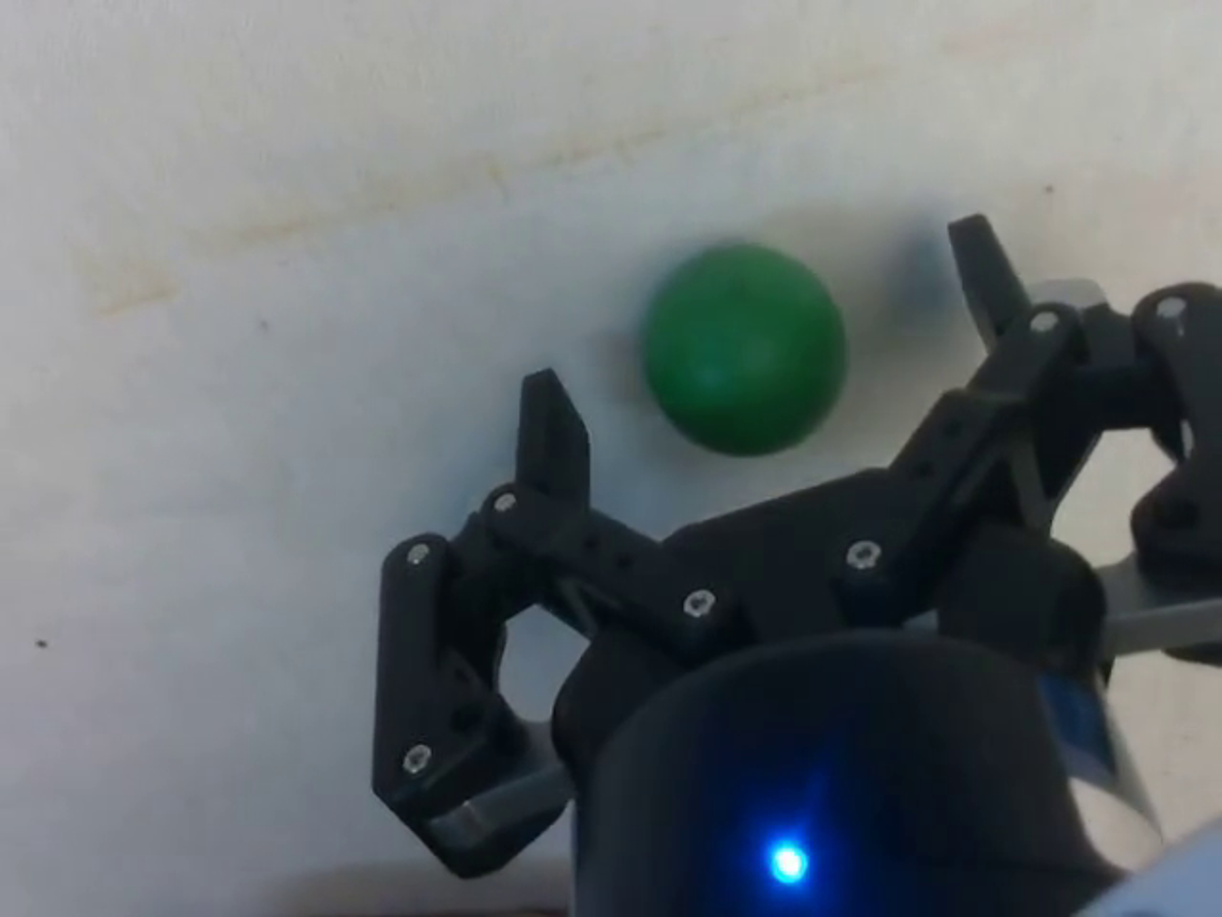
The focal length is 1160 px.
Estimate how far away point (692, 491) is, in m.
0.278
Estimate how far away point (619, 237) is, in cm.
24.2
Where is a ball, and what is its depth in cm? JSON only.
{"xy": [743, 348], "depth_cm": 21.7}
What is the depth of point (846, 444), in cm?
26.9
